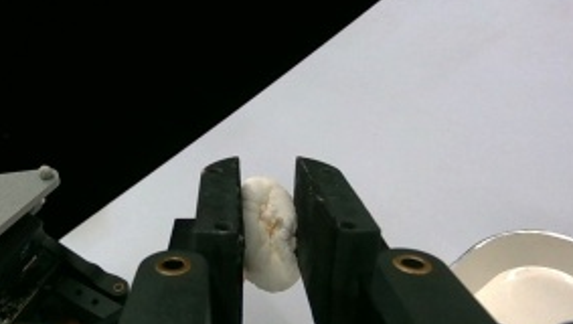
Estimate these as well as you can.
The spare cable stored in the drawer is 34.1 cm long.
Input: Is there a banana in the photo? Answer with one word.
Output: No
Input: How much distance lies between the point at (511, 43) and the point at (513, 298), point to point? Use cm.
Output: ~22.5 centimetres
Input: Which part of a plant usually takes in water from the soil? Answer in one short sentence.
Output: The roots usually take in water from the soil.
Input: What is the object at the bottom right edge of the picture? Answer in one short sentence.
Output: It is a pale, round bowl or dish that is partly cut off.
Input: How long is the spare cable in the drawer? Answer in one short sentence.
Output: The spare cable is 34.1 cm long.
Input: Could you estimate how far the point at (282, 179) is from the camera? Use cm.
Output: ~36.3 centimetres
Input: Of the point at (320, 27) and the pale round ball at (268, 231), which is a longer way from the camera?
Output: the point at (320, 27)
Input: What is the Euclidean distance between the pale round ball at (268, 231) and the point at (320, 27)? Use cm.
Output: ~117.9 centimetres
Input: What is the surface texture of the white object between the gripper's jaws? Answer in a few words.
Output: Lumpy and creased
